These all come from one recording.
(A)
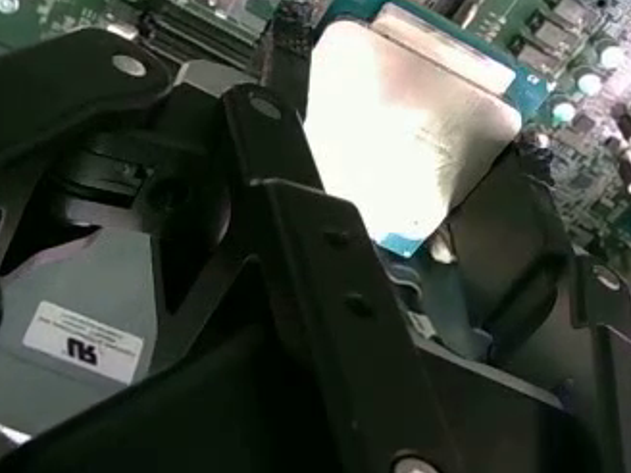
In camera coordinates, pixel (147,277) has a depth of 0.238 m.
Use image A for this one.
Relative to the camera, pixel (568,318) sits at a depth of 0.110 m.
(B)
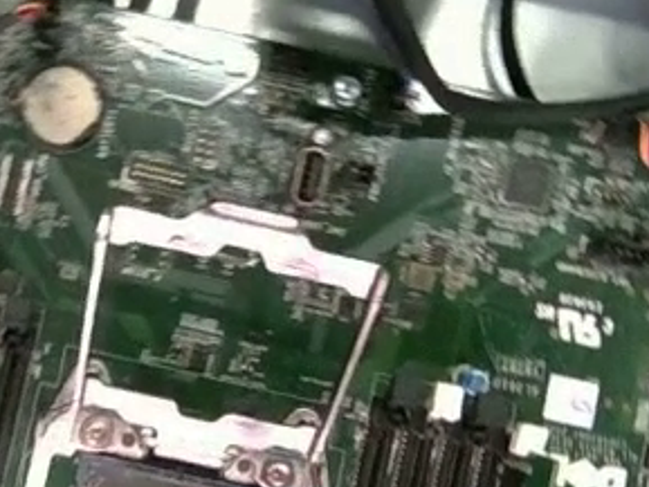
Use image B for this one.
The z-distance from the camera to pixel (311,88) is 0.238 m.
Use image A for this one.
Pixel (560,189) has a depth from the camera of 0.303 m.
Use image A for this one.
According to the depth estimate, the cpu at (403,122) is 0.145 m from the camera.
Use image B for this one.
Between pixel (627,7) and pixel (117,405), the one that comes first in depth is pixel (117,405).
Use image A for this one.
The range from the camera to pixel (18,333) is 0.201 m.
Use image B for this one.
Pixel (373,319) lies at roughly 0.231 m from the camera.
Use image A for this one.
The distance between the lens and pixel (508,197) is 0.142 m.
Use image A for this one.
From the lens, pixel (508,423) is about 0.085 m away.
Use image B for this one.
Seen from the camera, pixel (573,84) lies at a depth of 0.264 m.
